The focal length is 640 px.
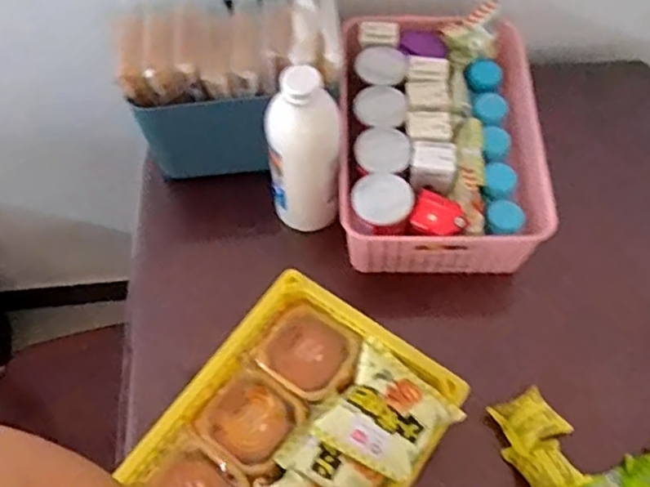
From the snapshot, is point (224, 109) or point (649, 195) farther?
point (649, 195)

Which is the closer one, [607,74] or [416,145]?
[416,145]

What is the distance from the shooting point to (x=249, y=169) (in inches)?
32.99

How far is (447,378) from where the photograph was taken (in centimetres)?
62.5

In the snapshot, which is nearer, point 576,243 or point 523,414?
point 523,414

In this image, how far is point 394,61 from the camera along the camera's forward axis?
2.629ft

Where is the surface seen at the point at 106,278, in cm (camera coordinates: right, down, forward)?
(-49.9, 7.9, 146.1)

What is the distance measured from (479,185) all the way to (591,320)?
0.287m

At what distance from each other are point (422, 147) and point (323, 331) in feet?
0.785

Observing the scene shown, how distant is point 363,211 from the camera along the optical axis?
69.3cm

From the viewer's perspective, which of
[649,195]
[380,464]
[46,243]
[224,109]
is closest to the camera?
[380,464]

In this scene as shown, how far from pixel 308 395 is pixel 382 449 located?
11.4 centimetres

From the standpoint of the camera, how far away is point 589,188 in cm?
86.1

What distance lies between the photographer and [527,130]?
2.520 feet

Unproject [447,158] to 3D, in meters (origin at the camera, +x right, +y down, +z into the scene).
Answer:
(0.138, -0.095, 0.721)

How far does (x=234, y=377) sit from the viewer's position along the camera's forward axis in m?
0.646

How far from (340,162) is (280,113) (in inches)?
3.95

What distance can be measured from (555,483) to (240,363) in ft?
1.095

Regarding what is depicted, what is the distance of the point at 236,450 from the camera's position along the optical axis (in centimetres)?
62.6

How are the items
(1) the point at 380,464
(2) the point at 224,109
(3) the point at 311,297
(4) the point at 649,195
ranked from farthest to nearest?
(4) the point at 649,195 > (2) the point at 224,109 > (3) the point at 311,297 > (1) the point at 380,464

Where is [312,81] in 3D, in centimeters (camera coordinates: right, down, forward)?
(-1.2, -15.9, 62.9)

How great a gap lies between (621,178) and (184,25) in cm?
58.8

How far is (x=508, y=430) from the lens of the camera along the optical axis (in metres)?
0.678
